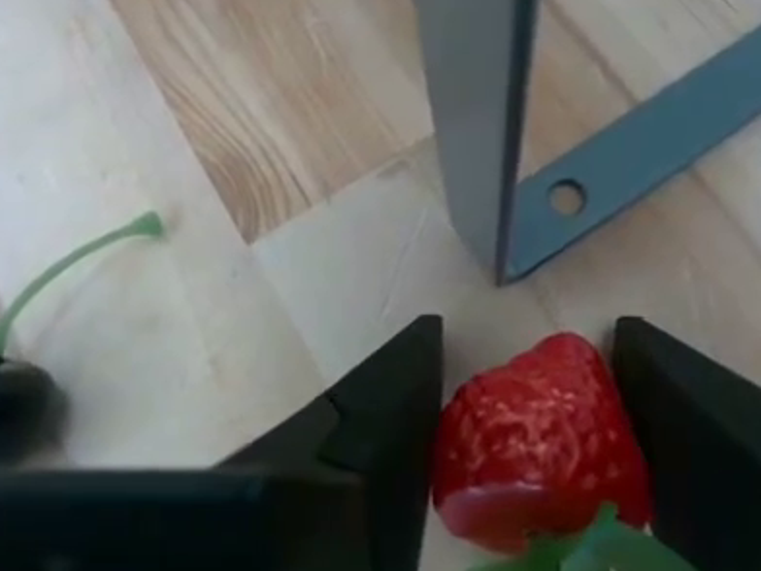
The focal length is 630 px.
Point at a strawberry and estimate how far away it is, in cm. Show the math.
Location: (540, 463)
Edge pixels: (433, 465), (627, 425)
Size in the image = √((627 - 433)² + (465 - 425)²) = 198 px
Real size ≈ 2.8 cm
Distance = focal length · real size / size in the image = 630 · 2.8 / 198 = 8.9 cm
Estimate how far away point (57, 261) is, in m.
0.114
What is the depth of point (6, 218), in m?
0.116
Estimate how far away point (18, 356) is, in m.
0.110
